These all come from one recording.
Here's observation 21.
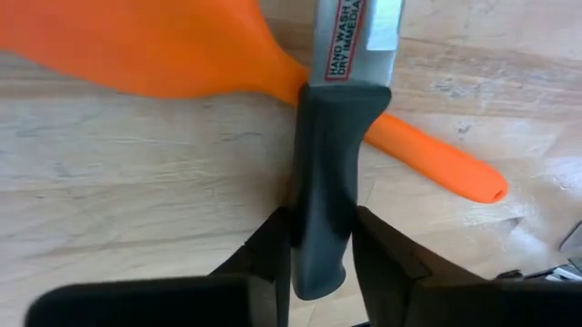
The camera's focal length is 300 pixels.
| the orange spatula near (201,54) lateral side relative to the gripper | Left. |
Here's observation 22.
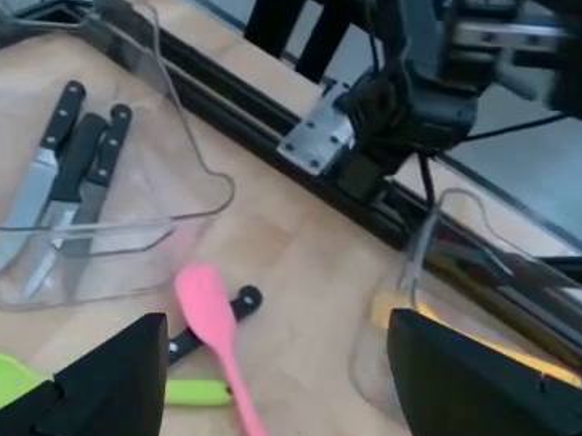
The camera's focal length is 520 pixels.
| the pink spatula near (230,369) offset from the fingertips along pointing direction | 214mm. |
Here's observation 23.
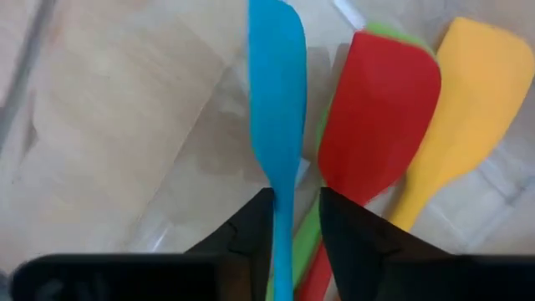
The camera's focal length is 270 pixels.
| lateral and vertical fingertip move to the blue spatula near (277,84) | Left 8mm and up 45mm. |
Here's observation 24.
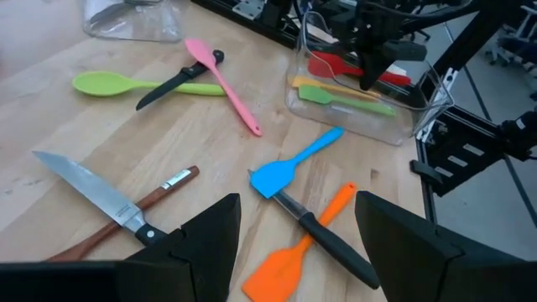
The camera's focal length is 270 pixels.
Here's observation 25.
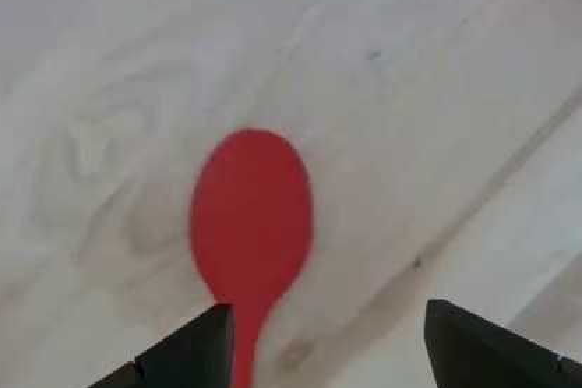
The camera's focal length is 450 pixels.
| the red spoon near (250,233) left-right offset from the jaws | Left 22mm. |
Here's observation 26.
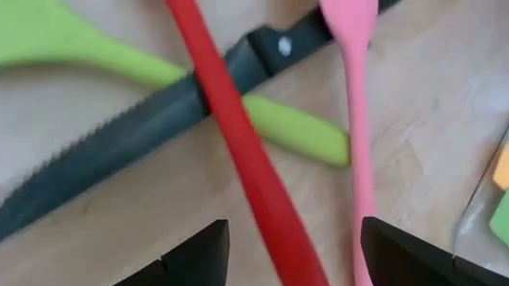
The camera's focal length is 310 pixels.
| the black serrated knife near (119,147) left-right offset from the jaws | Left 57mm. |
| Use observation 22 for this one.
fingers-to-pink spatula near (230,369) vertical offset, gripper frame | Down 156mm. |
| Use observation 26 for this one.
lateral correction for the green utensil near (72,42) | Left. |
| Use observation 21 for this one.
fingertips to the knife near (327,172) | 31mm. |
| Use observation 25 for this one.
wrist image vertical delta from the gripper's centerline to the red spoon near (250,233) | Up 3mm. |
